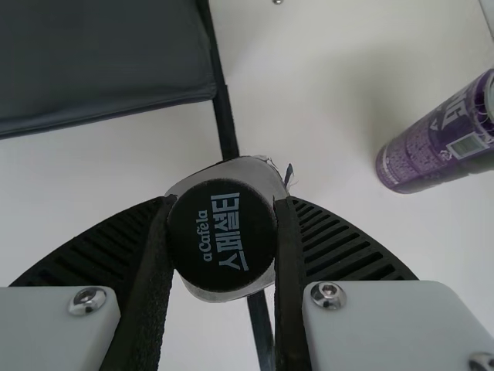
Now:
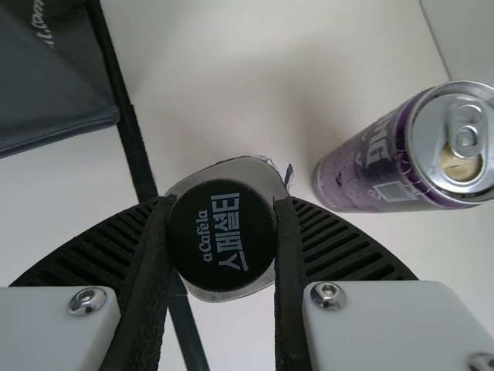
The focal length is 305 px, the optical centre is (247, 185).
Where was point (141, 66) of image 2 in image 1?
[237, 55]
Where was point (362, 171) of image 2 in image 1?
[437, 134]
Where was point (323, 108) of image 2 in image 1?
[389, 103]
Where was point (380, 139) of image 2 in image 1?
[458, 102]
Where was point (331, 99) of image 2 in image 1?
[397, 96]
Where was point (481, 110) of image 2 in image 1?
out of view
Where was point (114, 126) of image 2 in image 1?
[210, 100]
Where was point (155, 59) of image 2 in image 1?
[248, 51]
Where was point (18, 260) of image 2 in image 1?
[120, 200]
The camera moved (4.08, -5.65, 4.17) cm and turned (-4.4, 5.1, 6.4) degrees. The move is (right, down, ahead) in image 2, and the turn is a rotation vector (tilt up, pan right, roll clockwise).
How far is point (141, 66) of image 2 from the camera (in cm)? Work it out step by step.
Match in image 1: (237, 55)
Lens distortion: small
With the camera's turn undone = (237, 55) rotated by (4.4, -5.1, -6.4) degrees = (192, 29)
Parallax in x = 192 - 141 = 51 px
Pixels from centre = 192 - 247 = -55 px
Depth = (focal length × move right - pixels from centre × move ahead) / parallax = (305 × 4.08 - (-55) × 4.17) / 51 = (1244.4 - (-229.35)) / 51 = 1473.75 / 51 = 28.9 cm
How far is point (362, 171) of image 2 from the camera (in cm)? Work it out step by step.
Match in image 1: (437, 134)
Lens distortion: small
With the camera's turn undone = (437, 134) rotated by (4.4, -5.1, -6.4) degrees = (396, 94)
Parallax in y = 94 - 171 = -77 px
Pixels from centre = 94 - 185 = -91 px
Depth = (focal length × move down - pixels from centre × move ahead) / parallax = (305 × (-5.65) - (-91) × 4.17) / (-77) = (-1723.25 - (-379.47)) / (-77) = -1343.78 / (-77) = 17.5 cm
